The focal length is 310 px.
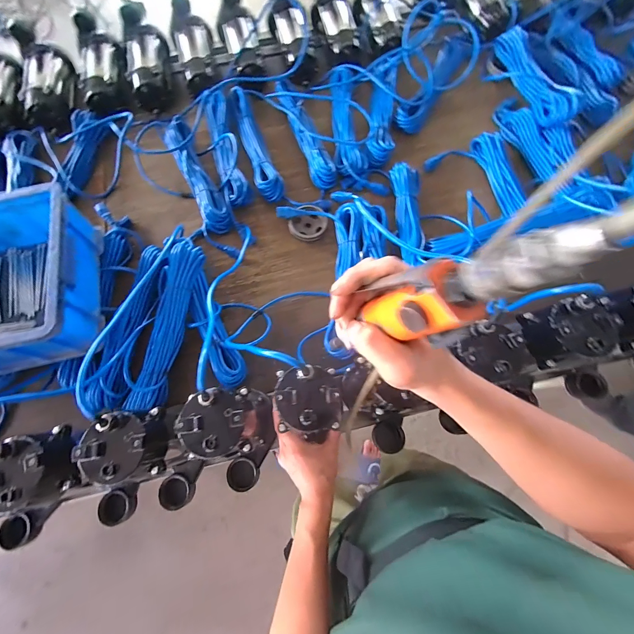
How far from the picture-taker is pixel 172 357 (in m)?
0.62

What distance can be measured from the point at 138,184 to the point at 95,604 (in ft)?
5.78

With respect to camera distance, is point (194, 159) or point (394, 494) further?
point (194, 159)

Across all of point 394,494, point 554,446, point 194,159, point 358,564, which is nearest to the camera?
point 554,446

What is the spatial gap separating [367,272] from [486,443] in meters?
0.21

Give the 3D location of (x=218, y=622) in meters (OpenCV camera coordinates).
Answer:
(-0.422, 1.279, 1.357)

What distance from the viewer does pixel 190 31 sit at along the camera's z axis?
833mm

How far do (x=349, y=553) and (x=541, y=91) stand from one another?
3.604ft

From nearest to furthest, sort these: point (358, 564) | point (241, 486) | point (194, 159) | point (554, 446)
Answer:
1. point (554, 446)
2. point (358, 564)
3. point (241, 486)
4. point (194, 159)

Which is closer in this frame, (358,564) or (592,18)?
(358,564)

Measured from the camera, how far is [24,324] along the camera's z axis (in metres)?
0.60

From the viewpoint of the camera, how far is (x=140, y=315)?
0.63 meters

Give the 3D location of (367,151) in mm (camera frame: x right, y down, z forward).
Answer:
(125, -424, 781)

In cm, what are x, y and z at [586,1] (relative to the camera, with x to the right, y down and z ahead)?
(77.8, -91.8, 90.6)

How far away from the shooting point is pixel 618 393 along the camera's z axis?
4.746 feet

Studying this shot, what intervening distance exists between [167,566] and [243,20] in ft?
6.86

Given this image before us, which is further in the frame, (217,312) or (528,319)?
(217,312)

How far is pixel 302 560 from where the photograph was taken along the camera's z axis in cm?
42.4

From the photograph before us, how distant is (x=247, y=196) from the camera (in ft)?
2.43

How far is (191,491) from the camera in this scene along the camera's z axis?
559 millimetres

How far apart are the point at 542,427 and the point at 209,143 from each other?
92.4 cm

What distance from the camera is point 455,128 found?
2.937 ft

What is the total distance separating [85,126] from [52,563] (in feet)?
5.72
